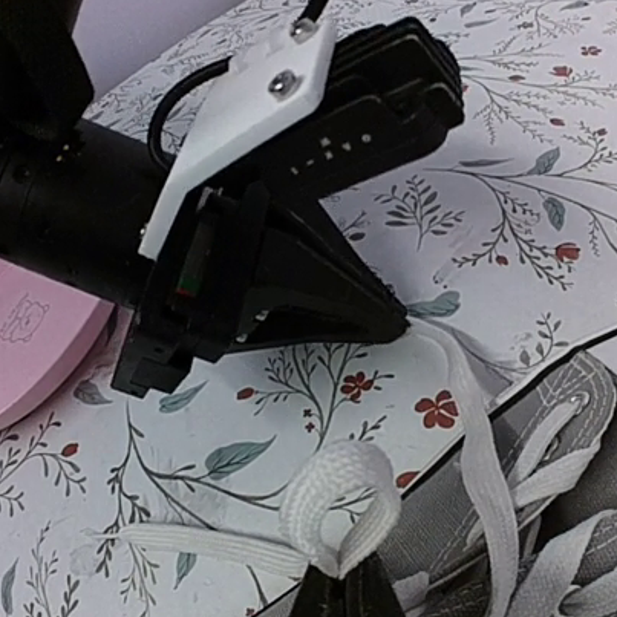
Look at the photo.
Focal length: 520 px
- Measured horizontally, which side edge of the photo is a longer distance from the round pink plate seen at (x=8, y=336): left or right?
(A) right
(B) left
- A
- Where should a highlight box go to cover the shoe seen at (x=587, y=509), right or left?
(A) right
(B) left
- A
